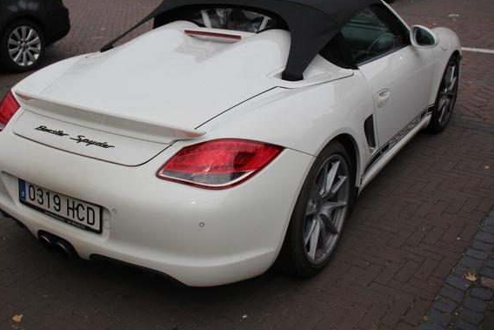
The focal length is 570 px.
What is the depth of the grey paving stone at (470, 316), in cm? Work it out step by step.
Edge pixels: (460, 313), (482, 320)
Real span ≈ 11.6 cm
Span in the image = √((482 − 460)² + (320 − 313)²) = 23 px
Depth = focal length × real span ÷ span in the image = 570 × 11.6 ÷ 23 = 287.5 cm
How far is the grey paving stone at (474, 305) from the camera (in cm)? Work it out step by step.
Edge pixels: (464, 301), (486, 308)
Real span ≈ 12.0 cm
Span in the image = √((486 − 464)² + (308 − 301)²) = 23 px
Depth = focal length × real span ÷ span in the image = 570 × 12.0 ÷ 23 = 297.4 cm
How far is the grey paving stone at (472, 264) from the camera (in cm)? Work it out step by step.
Edge pixels: (460, 259), (481, 266)
Real span ≈ 13.0 cm
Span in the image = √((481 − 460)² + (266 − 259)²) = 22 px
Depth = focal length × real span ÷ span in the image = 570 × 13.0 ÷ 22 = 336.8 cm
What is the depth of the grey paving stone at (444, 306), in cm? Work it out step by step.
Edge pixels: (435, 301), (455, 309)
Real span ≈ 11.1 cm
Span in the image = √((455 − 435)² + (309 − 301)²) = 22 px
Depth = focal length × real span ÷ span in the image = 570 × 11.1 ÷ 22 = 287.6 cm
